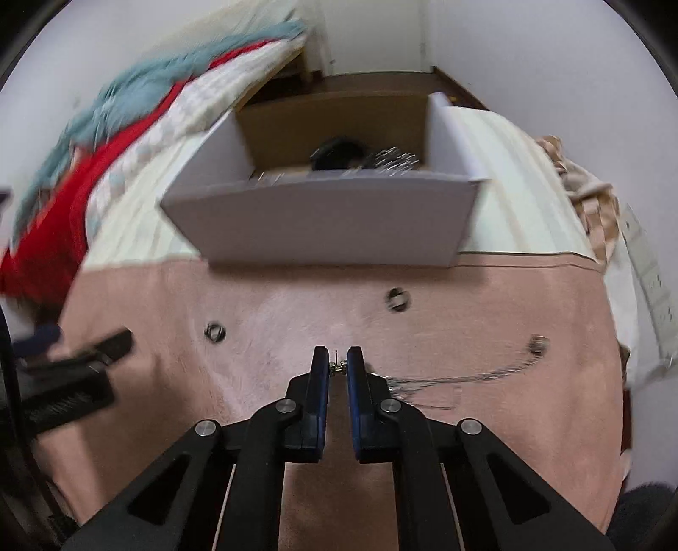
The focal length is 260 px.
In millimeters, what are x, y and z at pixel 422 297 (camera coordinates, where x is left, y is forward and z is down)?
(-50, 147, 6)

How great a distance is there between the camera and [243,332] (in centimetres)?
15.1

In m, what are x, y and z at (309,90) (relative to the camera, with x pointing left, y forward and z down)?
(0.199, 1.472, -1.409)

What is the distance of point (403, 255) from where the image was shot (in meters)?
0.15

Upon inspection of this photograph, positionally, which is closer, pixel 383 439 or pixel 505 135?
pixel 383 439

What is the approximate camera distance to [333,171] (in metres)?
0.20

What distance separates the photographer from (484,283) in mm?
145

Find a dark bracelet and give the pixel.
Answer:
(339, 151)

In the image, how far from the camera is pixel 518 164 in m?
0.20

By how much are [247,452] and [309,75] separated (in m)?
2.34

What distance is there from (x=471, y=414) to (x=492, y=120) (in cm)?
33.5

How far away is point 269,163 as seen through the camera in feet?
0.74

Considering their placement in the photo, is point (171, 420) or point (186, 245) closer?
point (171, 420)

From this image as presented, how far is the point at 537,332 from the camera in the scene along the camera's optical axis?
0.12 meters

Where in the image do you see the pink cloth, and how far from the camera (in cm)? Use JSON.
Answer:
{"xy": [296, 322], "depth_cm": 15.0}

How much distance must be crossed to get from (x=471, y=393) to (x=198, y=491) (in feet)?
0.42

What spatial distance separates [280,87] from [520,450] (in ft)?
7.89

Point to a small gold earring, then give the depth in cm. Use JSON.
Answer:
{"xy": [338, 368], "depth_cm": 13.4}

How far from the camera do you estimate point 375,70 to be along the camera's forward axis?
1599mm

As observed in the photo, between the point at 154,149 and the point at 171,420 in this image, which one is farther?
the point at 154,149
